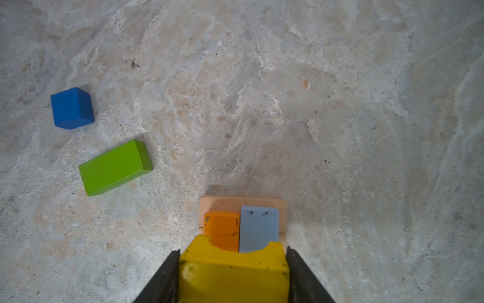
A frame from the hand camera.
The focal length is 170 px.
Tell me the distance from the viewpoint to the orange bar at column 220, row 222.
A) 0.014 m
B) 0.133 m
C) 0.063 m
D) 0.029 m
B
How wide is the green bar at column 125, row 163 from the gripper's point of view?
A) 0.031 m
B) 0.050 m
C) 0.078 m
A
Longest side of the green bar at column 125, row 163 — how long?
A) 0.013 m
B) 0.063 m
C) 0.029 m
B
what is distance of the dark-blue cube at column 71, row 101 to the camera
A) 0.487 m
B) 0.096 m
C) 0.165 m
D) 0.284 m
C
